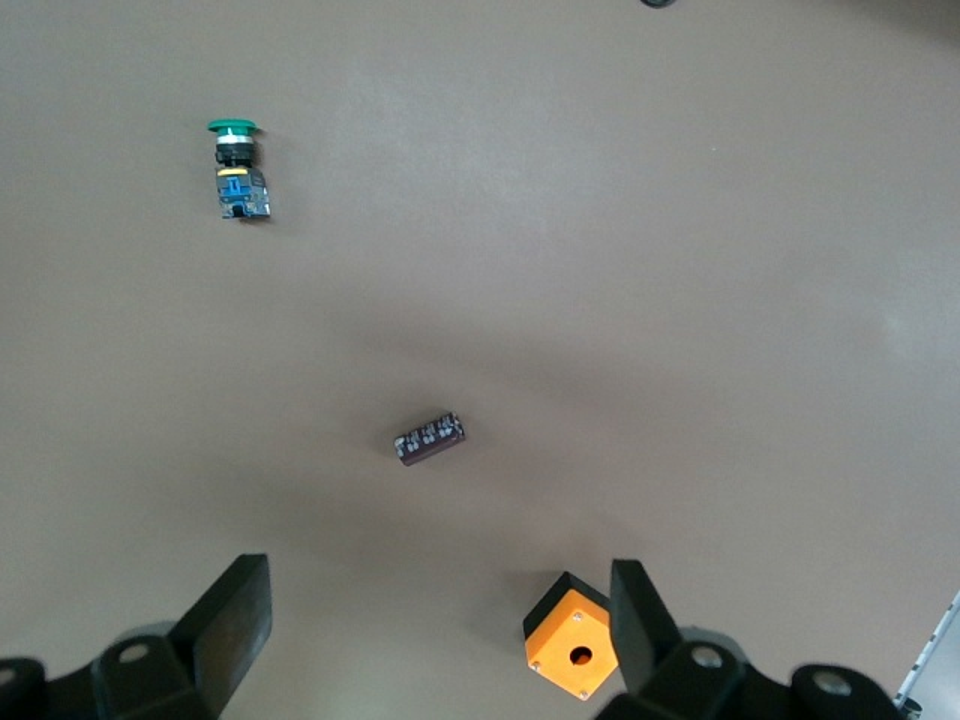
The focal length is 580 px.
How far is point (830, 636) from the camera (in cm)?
62.4
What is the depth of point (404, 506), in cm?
57.7
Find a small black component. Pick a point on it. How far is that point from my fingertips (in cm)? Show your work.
Where the fingertips would meet: pixel (445, 573), depth ~ 16.4 cm
Small black component: pixel (441, 434), depth ~ 53.7 cm
Forward = object depth - fingertip depth = 53.7 - 16.4 = 37.3 cm
Right of the fingertips ~ -2.8 cm
Down from the fingertips ~ 0.7 cm
Total distance = sqrt(forward**2 + right**2 + down**2) = sqrt(37.3**2 + (-2.8)**2 + 0.7**2) = 37.4 cm
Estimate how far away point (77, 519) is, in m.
0.571
